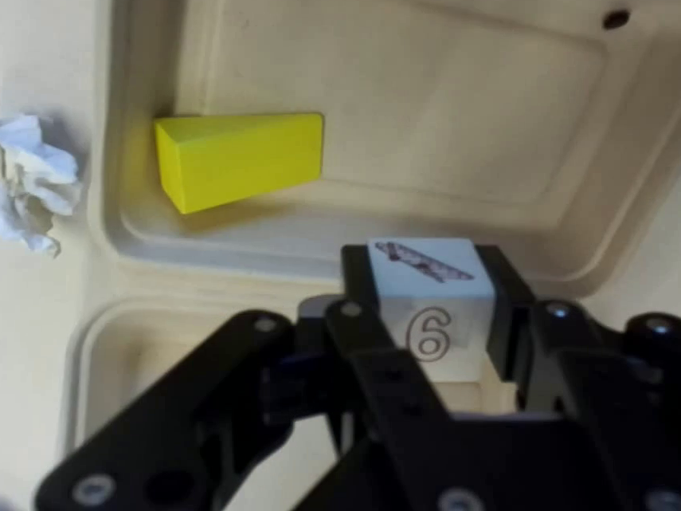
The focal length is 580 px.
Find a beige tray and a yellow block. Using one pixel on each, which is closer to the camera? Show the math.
Beige tray: at (518, 115), depth: about 25.0 cm
Yellow block: at (232, 157), depth: about 21.7 cm
Compare the depths: 21.7 < 25.0
Answer: yellow block
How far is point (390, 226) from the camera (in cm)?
26.6
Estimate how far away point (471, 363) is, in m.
0.152
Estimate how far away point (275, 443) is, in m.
0.121
